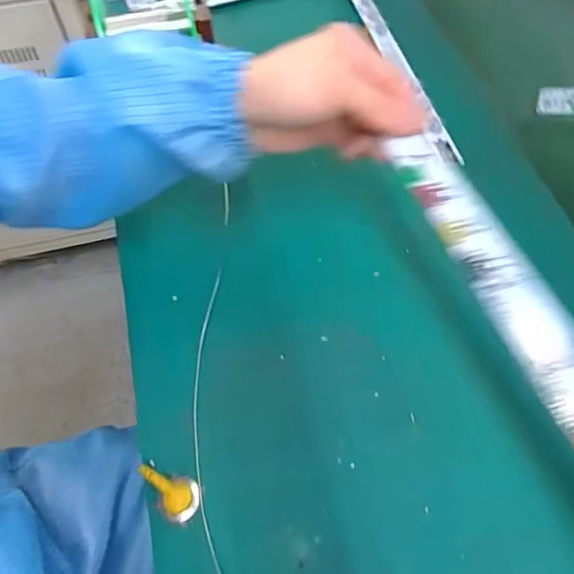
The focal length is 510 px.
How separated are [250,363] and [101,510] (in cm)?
21.9

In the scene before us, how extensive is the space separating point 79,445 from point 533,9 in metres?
0.67

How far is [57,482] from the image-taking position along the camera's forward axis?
47.6cm

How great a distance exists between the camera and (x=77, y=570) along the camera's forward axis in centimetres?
42.3

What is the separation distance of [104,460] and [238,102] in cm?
36.7

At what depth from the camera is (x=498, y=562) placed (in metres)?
0.29

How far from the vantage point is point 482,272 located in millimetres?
262

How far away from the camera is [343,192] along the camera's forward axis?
1.277 ft

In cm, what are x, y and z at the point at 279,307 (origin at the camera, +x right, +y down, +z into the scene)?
(-0.5, 1.4, 37.5)

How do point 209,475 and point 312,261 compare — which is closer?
point 209,475

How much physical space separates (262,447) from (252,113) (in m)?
0.21

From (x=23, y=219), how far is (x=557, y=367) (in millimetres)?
348

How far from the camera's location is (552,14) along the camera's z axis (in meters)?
0.55

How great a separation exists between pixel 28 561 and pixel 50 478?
3.02 inches

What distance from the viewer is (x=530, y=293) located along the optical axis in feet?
0.84

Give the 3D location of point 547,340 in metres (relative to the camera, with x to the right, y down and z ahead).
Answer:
(0.127, 0.025, 0.247)

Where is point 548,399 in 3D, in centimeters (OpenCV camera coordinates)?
(12.2, 5.2, 23.8)

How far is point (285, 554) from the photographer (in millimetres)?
300

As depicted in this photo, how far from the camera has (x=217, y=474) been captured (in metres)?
0.33
